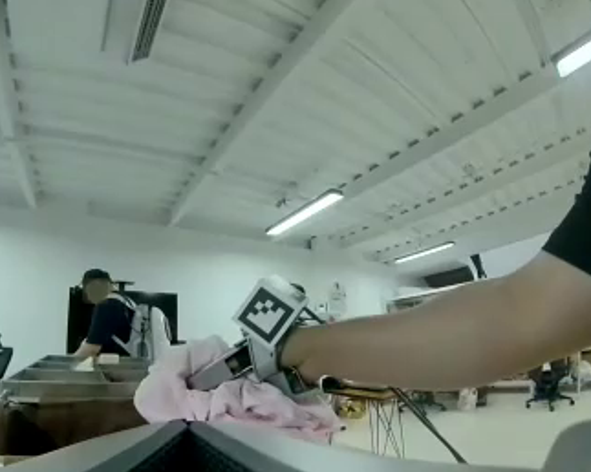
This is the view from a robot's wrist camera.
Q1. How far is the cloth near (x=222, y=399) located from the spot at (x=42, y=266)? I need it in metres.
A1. It comes to 3.51 m.

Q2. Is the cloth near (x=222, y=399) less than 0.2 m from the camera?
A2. No

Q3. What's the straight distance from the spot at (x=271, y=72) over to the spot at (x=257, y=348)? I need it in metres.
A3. About 2.15 m, straight-line.

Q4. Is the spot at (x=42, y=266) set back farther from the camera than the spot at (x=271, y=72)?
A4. Yes

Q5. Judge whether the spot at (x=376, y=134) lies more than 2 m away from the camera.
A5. Yes

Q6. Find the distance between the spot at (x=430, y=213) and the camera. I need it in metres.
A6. Somewhere near 4.42 m.

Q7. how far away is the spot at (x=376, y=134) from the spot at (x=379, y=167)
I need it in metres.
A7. Just about 0.63 m.

